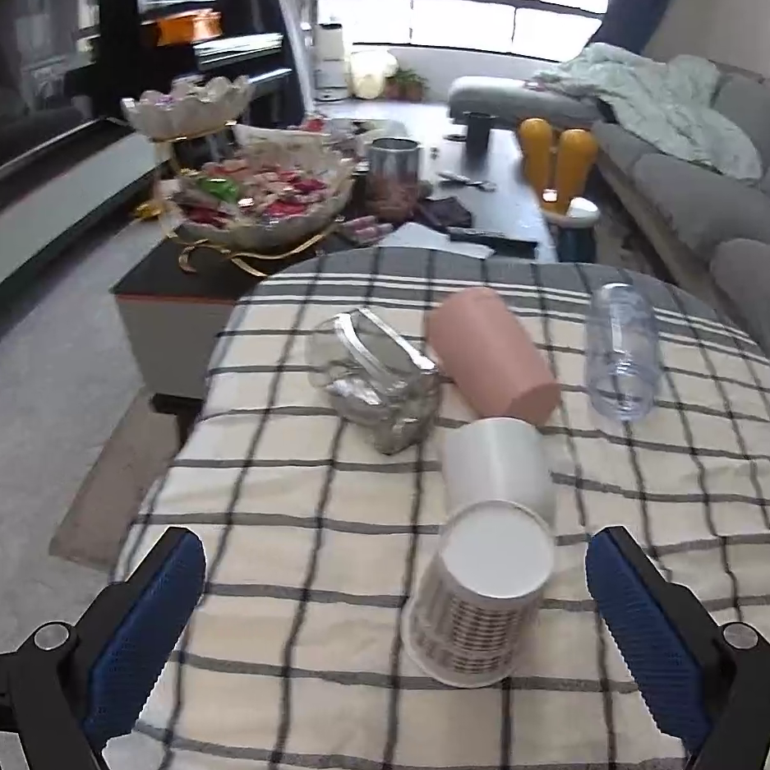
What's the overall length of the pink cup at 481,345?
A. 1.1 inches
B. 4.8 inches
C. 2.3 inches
B
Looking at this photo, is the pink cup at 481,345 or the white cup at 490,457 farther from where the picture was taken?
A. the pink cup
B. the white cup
A
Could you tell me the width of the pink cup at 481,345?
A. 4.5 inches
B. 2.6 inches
B
